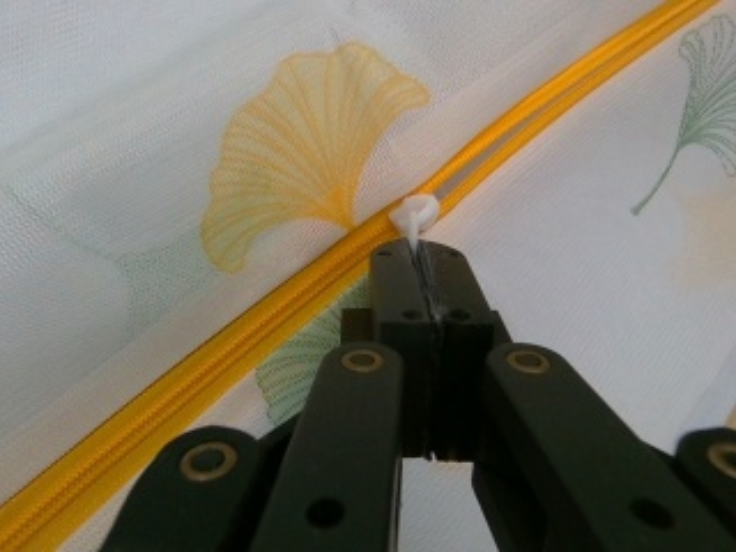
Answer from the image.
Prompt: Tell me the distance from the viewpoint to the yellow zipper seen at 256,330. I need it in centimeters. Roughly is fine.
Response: Around 10 cm

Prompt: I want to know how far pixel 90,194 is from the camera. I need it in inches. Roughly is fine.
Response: Around 4 in

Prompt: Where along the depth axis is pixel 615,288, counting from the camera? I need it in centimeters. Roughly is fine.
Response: Around 16 cm

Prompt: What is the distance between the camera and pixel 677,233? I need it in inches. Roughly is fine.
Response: Around 7 in

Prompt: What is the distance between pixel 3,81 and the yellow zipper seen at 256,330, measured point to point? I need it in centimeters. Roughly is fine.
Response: Around 8 cm

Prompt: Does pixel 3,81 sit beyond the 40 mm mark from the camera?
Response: Yes

